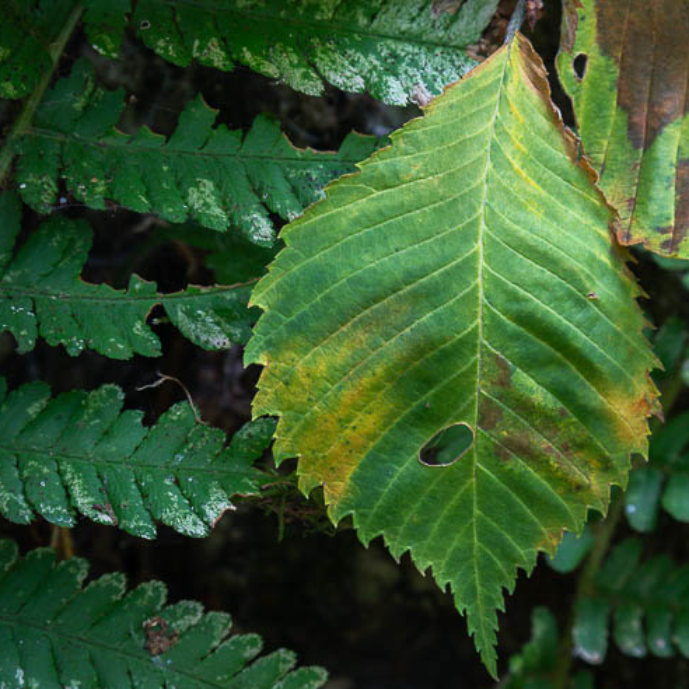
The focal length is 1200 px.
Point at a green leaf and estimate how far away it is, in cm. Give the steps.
Position in the image: (460, 342)
Opposite edges: (465, 79), (488, 667)
Size in pixels = √((488 - 465)² + (667 - 79)²) = 588 px
Physical size ≈ 8.8 cm
Distance from the camera = focal length × physical size / size in pixels = 1200 × 8.8 / 588 = 18.0 cm
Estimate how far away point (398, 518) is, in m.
0.18
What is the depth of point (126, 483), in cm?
19.1
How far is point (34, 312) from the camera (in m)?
0.20
